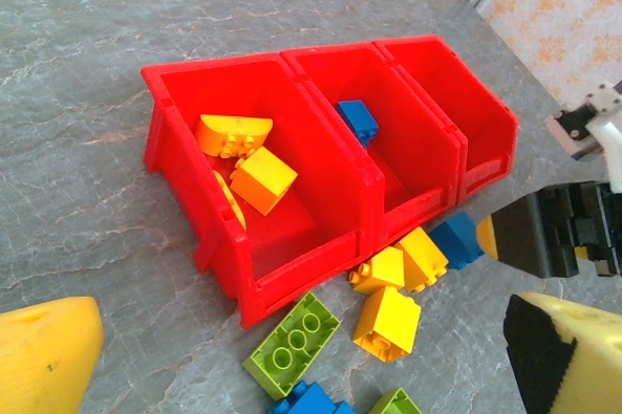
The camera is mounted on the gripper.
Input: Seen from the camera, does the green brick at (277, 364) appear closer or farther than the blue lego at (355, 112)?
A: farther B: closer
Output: B
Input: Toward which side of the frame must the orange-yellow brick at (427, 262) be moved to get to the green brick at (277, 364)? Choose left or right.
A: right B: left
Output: B
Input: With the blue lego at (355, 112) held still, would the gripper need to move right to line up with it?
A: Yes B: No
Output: A
